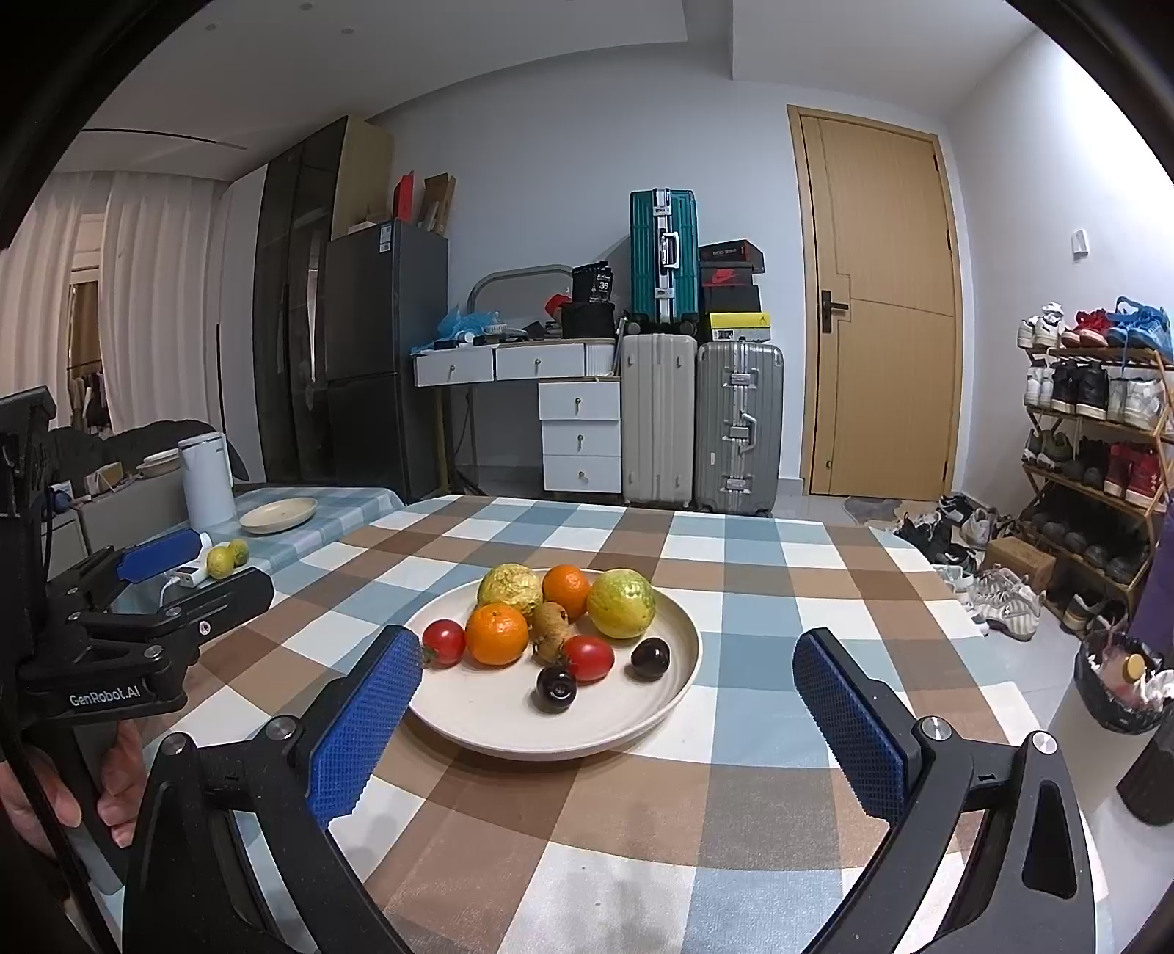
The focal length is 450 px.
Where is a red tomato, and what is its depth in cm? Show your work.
Location: (588, 657)
Opposite edges: (566, 664), (612, 649)
Size in the image = √((612 - 566)² + (664 - 649)²) = 48 px
Actual size ≈ 3.1 cm
Distance from the camera = focal length × actual size / size in the image = 450 × 3.1 / 48 = 29.1 cm
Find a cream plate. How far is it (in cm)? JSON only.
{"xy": [271, 518], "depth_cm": 84.1}
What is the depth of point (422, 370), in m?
2.253
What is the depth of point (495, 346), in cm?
215.3
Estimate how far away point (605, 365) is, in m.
2.116
